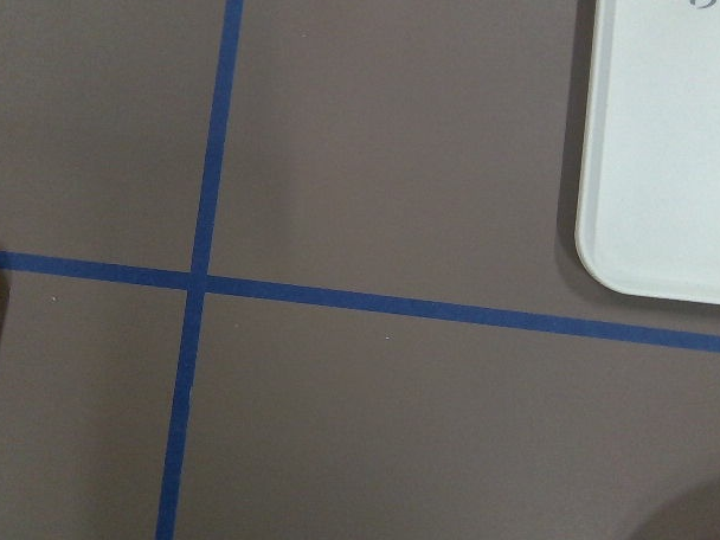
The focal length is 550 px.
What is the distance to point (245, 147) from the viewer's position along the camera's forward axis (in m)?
0.323

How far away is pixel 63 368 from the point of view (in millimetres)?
313

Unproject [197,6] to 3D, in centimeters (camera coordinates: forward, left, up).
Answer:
(32.6, 9.6, 15.6)

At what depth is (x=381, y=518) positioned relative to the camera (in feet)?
1.035

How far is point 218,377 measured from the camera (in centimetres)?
31.6

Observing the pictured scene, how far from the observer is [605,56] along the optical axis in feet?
1.083

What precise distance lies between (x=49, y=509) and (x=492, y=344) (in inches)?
10.54

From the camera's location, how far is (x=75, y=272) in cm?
31.6

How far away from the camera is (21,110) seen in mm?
319

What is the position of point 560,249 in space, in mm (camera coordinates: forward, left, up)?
(326, -119, 12)

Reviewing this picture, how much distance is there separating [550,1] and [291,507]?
337mm

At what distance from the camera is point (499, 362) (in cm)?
32.2

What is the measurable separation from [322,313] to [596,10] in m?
0.246

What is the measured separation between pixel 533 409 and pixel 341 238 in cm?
15.0

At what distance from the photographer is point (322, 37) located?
1.074 ft

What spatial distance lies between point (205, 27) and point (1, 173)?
0.473 ft

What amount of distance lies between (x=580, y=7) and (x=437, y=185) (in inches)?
5.58

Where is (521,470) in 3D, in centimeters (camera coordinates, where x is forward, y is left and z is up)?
(32.0, -9.4, -11.7)
